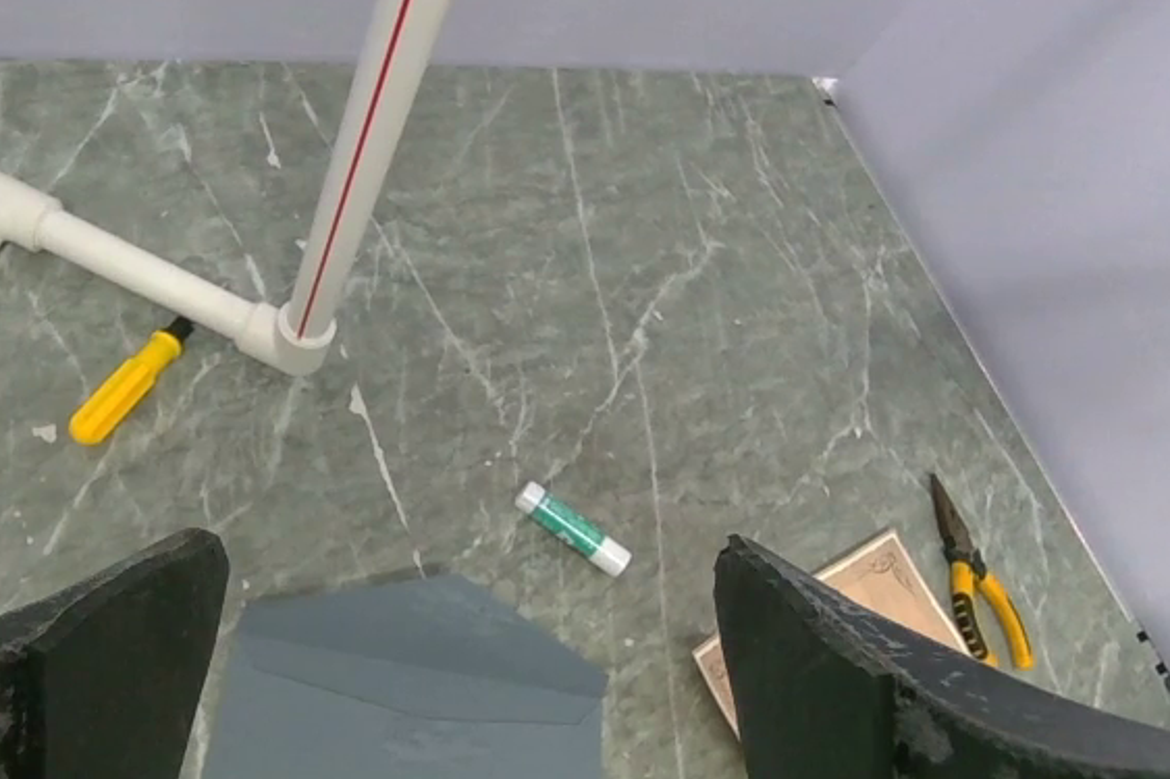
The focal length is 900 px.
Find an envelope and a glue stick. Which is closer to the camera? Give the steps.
Envelope: pixel (404, 759), depth ≈ 48.6 cm
Glue stick: pixel (568, 526), depth ≈ 57.0 cm
Compare the depths: 48.6 < 57.0
Answer: envelope
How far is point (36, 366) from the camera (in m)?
0.501
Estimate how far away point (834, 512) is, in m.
0.687
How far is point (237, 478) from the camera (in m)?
0.518
